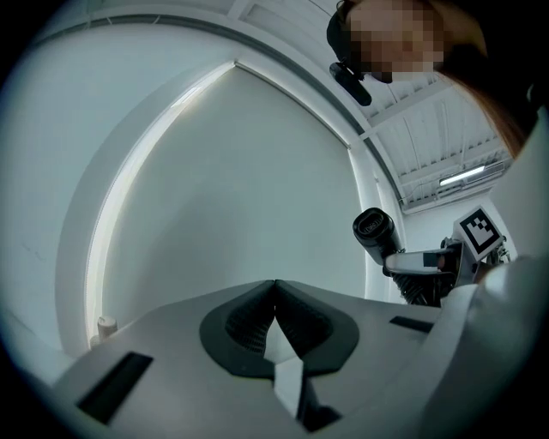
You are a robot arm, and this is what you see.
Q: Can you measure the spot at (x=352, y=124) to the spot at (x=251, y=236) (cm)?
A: Approximately 194.2 centimetres
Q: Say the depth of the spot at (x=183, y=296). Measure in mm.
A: Approximately 296 millimetres
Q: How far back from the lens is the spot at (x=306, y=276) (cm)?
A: Approximately 56.4 centimetres
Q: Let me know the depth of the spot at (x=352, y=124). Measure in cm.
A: Approximately 134.8 centimetres
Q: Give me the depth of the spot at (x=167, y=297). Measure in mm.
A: Approximately 271 millimetres
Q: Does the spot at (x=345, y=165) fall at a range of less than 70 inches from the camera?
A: Yep
